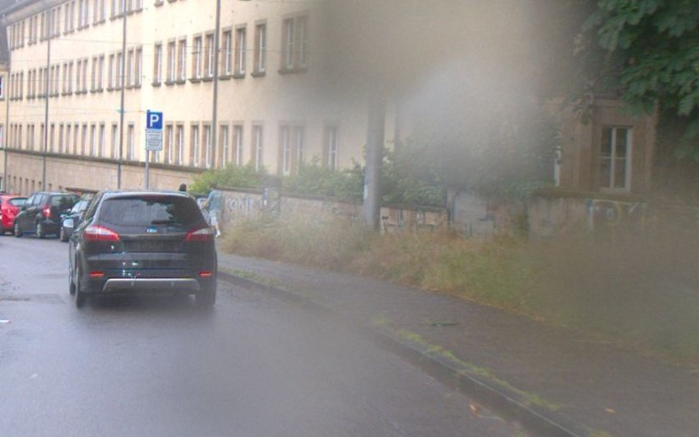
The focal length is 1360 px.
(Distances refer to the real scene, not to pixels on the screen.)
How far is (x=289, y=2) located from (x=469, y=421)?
141ft

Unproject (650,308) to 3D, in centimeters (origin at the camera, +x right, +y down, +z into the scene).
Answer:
(277, 78, 1282)

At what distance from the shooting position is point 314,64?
48.9m

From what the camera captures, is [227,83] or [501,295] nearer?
[501,295]

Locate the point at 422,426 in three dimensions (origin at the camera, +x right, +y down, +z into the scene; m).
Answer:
(0.47, 1.29, 9.01)

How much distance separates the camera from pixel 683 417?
27.5ft

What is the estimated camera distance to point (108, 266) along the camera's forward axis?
52.8ft

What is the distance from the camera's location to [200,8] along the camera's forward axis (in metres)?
61.4

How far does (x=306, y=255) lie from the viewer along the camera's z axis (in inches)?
1028

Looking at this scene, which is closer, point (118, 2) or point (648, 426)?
point (648, 426)

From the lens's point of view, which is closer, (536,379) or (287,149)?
(536,379)

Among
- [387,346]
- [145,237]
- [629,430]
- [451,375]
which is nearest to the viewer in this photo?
[629,430]

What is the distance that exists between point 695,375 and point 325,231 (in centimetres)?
1604

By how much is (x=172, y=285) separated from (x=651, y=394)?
803 cm

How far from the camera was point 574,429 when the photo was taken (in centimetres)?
814

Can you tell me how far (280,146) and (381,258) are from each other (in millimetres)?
30142

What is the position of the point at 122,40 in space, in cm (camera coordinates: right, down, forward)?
(-1269, -943, 7496)

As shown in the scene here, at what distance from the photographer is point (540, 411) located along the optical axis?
8.70 m

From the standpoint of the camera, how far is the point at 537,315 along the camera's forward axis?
1489cm

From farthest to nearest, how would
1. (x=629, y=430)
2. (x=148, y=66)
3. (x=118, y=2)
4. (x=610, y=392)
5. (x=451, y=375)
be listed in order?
(x=118, y=2) → (x=148, y=66) → (x=451, y=375) → (x=610, y=392) → (x=629, y=430)

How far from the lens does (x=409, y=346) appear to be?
485 inches

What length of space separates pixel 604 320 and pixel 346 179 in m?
28.9

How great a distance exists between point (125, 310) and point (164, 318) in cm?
83
